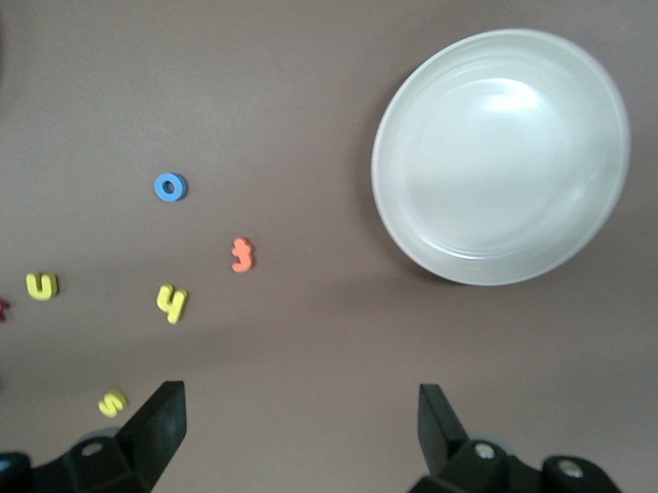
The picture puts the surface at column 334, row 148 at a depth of 33.9 cm.
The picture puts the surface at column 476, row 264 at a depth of 34.7 cm.
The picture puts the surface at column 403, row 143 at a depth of 32.6 cm.
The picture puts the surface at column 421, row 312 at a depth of 37.3 cm.
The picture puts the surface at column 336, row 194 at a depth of 34.9 cm.
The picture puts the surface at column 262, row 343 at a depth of 39.0 cm.
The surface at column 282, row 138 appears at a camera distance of 33.9 cm.
